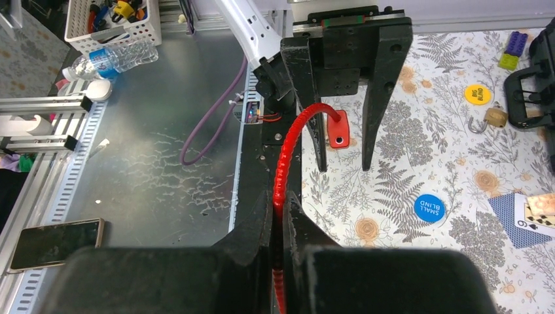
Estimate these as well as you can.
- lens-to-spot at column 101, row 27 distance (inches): 30.9
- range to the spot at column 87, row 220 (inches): 21.4
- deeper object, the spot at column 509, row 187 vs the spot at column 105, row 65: spot at column 105, row 65
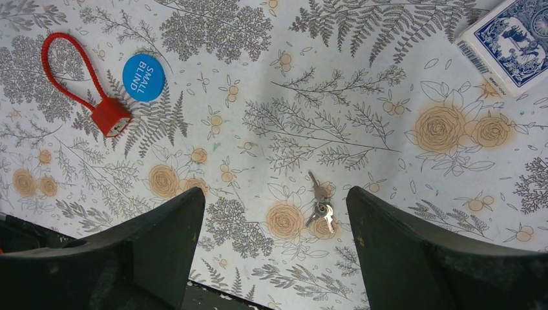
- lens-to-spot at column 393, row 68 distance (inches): 9.8
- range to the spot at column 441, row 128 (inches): 9.7
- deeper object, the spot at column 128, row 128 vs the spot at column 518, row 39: spot at column 128, row 128
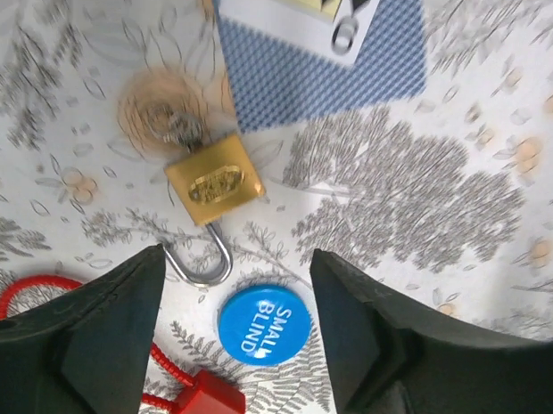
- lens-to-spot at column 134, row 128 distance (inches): 6.6
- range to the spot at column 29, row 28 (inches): 5.8
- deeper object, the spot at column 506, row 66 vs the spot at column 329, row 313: spot at column 506, row 66
